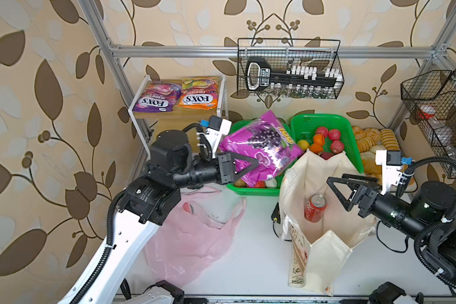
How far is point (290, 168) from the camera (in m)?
0.763
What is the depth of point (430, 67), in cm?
94.8
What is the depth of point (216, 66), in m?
0.995
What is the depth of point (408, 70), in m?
0.989
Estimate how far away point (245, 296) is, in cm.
77.8
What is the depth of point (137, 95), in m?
0.852
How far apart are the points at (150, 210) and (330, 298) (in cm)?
64.0
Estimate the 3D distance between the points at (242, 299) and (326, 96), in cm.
72.9
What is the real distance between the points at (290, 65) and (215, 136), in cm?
41.8
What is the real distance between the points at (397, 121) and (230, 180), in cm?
98.1
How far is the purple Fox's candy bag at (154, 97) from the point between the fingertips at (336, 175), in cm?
62.9
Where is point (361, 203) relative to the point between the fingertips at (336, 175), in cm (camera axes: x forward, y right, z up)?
-4.1, 4.1, -5.7
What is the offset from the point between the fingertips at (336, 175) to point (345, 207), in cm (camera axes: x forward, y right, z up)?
-7.7, -0.7, -5.8
